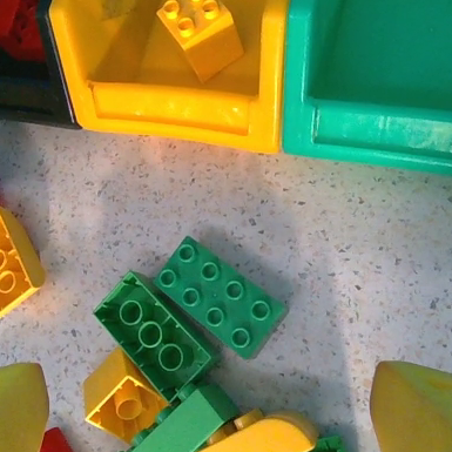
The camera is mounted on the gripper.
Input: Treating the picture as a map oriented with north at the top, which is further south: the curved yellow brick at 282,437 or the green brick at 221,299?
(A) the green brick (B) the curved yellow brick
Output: (B) the curved yellow brick
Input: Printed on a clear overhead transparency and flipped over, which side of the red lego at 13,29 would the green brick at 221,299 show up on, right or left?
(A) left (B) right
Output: (A) left
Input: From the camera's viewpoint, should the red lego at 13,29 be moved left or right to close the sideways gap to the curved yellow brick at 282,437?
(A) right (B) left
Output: (A) right
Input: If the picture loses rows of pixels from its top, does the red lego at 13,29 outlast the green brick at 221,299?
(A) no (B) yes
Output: (A) no
